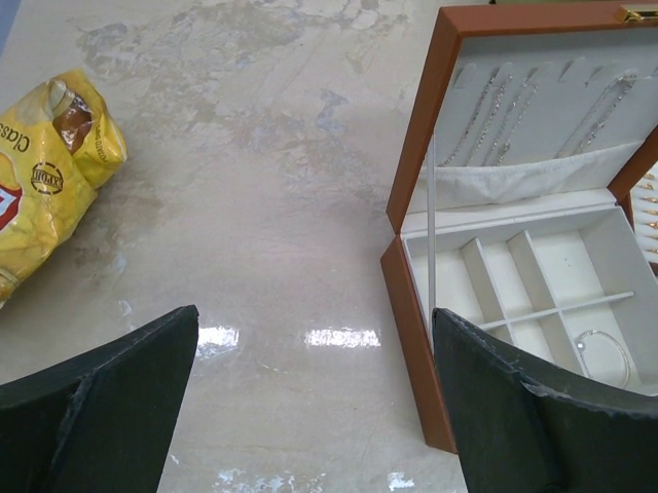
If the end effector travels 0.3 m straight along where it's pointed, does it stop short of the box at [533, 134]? no
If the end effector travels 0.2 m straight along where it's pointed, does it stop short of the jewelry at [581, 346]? no
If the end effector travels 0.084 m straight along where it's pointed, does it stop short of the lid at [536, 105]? yes
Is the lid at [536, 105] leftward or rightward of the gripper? right
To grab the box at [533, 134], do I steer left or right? right
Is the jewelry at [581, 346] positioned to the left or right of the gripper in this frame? right
